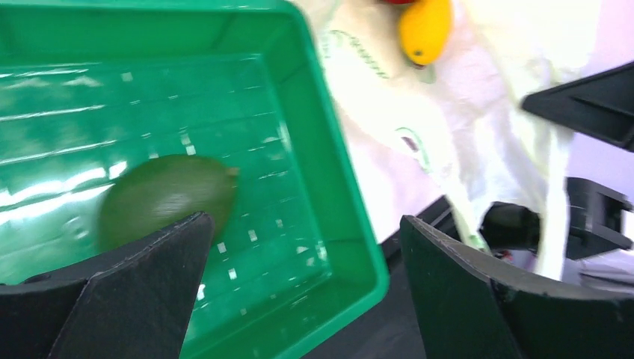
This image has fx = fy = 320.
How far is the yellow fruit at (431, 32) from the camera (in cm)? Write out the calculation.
True span ≈ 5.8 cm
Opposite edges: (399, 32), (449, 32)
Span in the image = 449 - 399 = 50 px
Distance = focal length × true span / span in the image = 320 × 5.8 / 50 = 37.1 cm
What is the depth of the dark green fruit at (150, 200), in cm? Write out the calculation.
True span ≈ 7.8 cm
Opposite edges: (101, 207), (234, 190)
Span in the image = √((234 - 101)² + (207 - 190)²) = 134 px
Distance = focal length × true span / span in the image = 320 × 7.8 / 134 = 18.6 cm
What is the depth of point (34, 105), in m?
0.200
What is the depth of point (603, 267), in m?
0.556
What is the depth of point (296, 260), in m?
0.286
